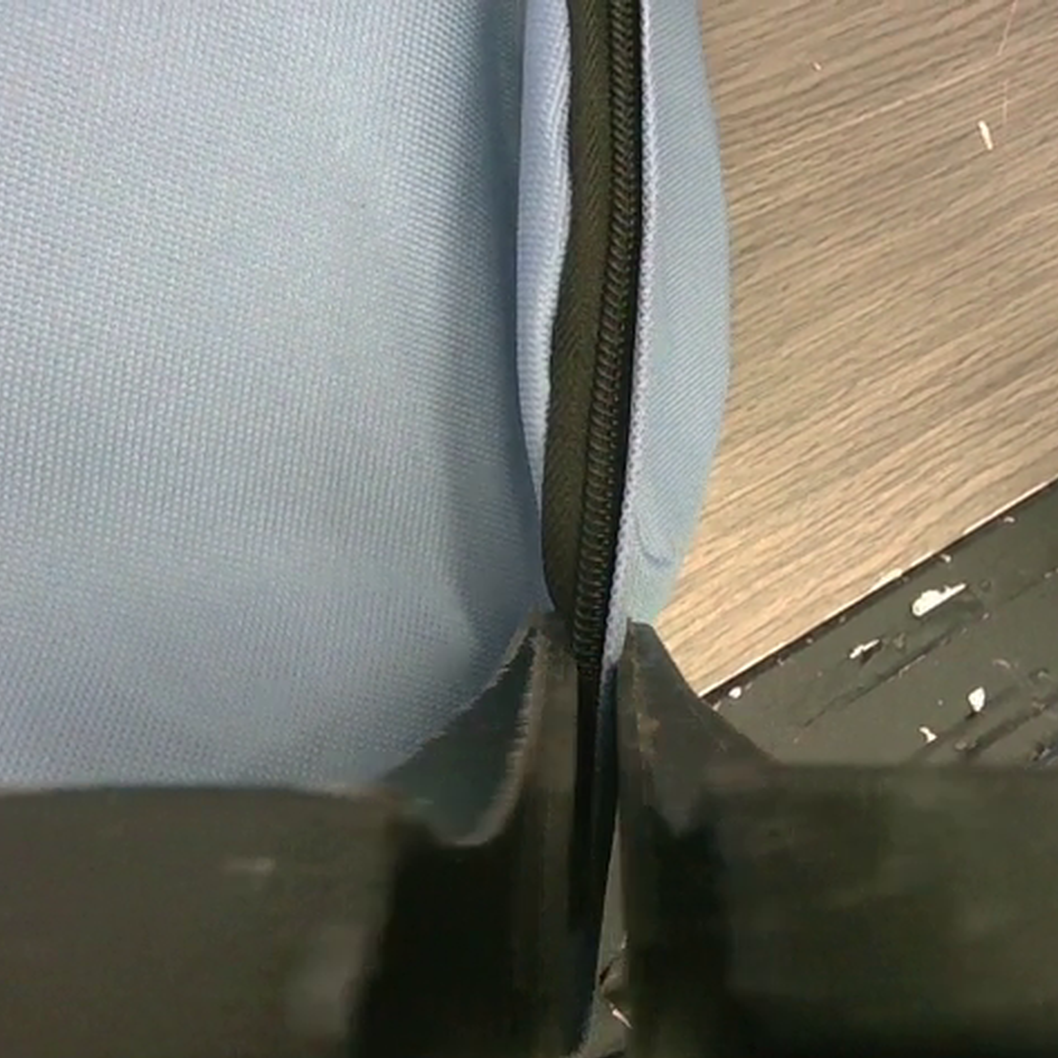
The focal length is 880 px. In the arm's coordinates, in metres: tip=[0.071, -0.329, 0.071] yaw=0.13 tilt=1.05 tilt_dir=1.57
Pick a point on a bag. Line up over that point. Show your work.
Bag: pixel (213, 549)
Spot straight below the gripper: (540, 658)
Error right in the picture ≈ -0.067 m
Error up in the picture ≈ 0.019 m
Picture right, in the arm's axes = (cos(yaw), sin(yaw)) = (cos(0.13), sin(0.13)) = (0.992, 0.130)
Picture up, in the arm's axes = (-sin(yaw), cos(yaw)) = (-0.130, 0.992)
Move = error right · picture right + error up · picture up = -0.067 · (0.992, 0.130) + 0.019 · (-0.130, 0.992) = (-0.069, 0.010) m
Goal = tip + move = (0.071, -0.329) + (-0.069, 0.010) = (0.002, -0.319) m
Distance to move = √((-0.069)² + 0.010²) = 0.070 m
Lined up before the move (within 0.02 m)? 0.070 ≥ 0.02, so no
